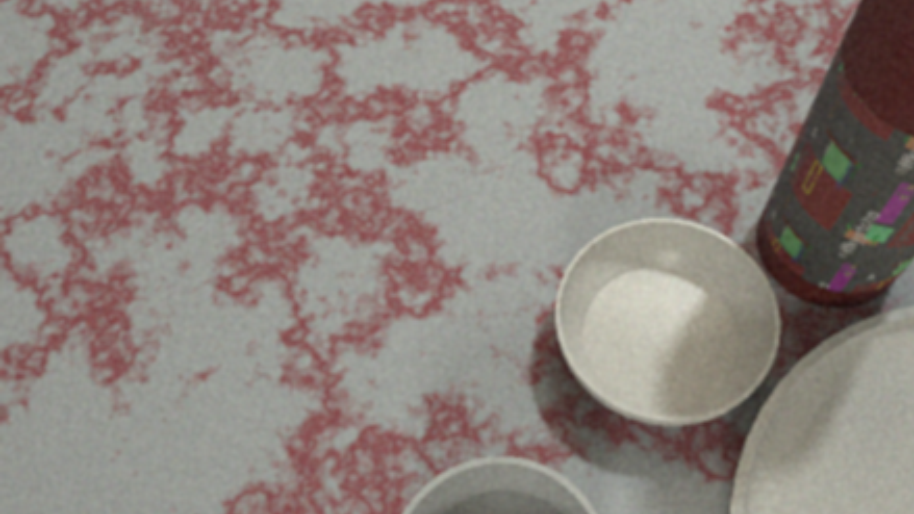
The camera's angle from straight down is 30 deg.
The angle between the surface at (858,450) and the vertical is 90 deg.
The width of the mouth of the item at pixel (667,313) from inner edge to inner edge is 3 inches.
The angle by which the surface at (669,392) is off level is 0 deg.
